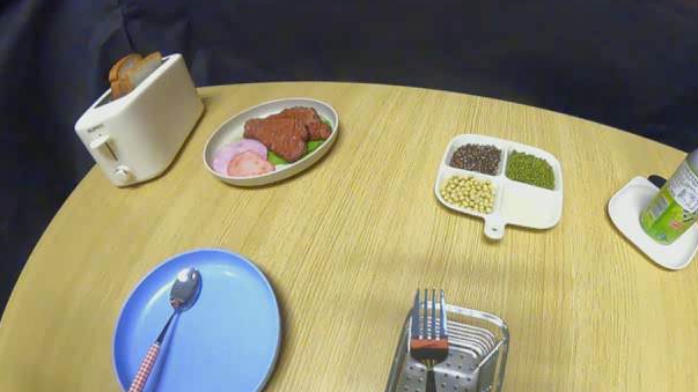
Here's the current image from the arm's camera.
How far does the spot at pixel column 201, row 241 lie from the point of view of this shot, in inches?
Close to 17.4 in.
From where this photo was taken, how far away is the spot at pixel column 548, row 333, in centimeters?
Depth: 29.3 cm.
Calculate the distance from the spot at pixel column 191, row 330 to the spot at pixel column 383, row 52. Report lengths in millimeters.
Roughly 604 mm.
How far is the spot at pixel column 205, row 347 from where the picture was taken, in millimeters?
Somewhere near 333 mm.
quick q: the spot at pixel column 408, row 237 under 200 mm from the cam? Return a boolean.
false
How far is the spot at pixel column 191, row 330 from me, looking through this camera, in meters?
Roughly 0.350 m.
